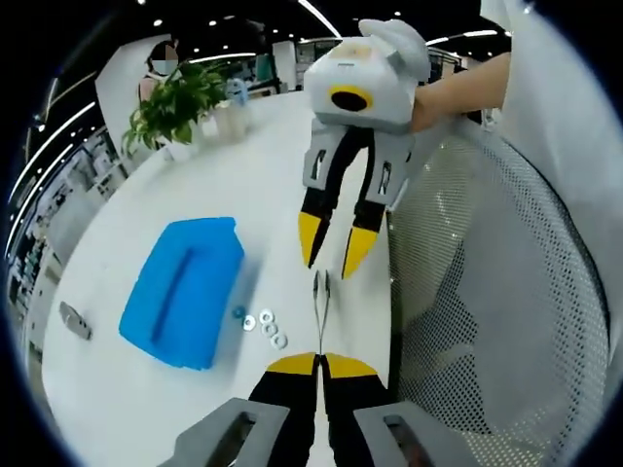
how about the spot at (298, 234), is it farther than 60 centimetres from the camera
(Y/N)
N

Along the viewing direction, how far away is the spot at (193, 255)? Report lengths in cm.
About 25.8 centimetres from the camera.

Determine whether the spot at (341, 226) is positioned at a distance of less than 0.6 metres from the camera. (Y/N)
Y

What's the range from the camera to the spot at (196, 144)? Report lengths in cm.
I'd say 51.8 centimetres.

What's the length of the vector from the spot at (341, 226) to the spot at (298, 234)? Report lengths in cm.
They're about 5.8 centimetres apart.

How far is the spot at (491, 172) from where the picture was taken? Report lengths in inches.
Close to 5.9 inches.

